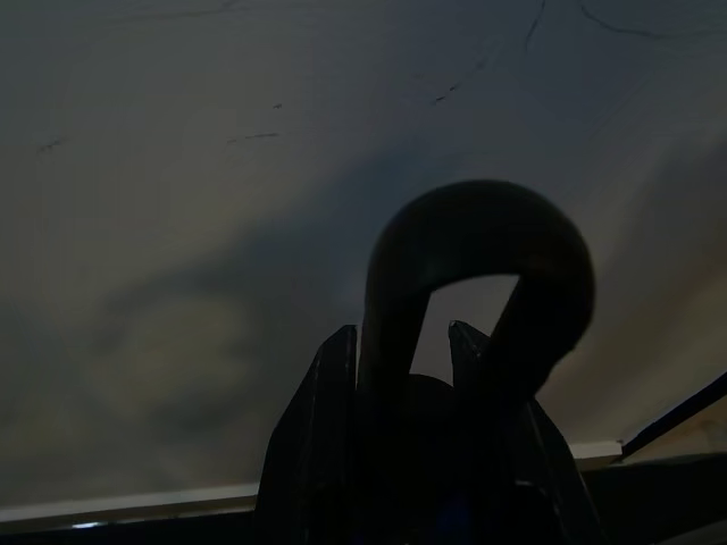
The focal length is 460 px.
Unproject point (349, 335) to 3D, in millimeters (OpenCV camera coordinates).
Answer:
(-4, 13, 94)

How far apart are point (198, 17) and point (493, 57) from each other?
0.311ft

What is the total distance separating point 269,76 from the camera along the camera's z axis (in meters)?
0.151

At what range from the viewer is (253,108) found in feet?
0.518

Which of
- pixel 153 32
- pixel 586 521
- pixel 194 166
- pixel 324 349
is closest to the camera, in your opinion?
pixel 586 521

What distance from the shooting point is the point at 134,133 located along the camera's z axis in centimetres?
15.7

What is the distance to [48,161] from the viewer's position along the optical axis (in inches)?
6.28

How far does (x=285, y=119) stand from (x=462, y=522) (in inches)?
5.34

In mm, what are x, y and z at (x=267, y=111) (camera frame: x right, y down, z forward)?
(-34, -55, 159)

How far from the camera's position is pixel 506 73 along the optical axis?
160 mm

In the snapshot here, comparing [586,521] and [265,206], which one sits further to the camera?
[265,206]

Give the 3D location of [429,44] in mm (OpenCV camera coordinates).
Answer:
(20, -74, 150)

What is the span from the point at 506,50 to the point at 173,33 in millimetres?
106

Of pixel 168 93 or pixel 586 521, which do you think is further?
pixel 168 93

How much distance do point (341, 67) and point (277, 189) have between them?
0.053 meters

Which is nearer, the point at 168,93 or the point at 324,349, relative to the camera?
the point at 324,349

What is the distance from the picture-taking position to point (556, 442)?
0.239 feet

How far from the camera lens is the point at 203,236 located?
0.634 feet

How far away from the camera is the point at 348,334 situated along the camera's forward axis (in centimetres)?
9.5

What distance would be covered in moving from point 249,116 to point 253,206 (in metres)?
0.038

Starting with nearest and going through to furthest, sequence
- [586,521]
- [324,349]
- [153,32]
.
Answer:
[586,521] → [324,349] → [153,32]

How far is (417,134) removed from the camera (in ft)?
0.566

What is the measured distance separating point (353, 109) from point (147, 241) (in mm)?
101
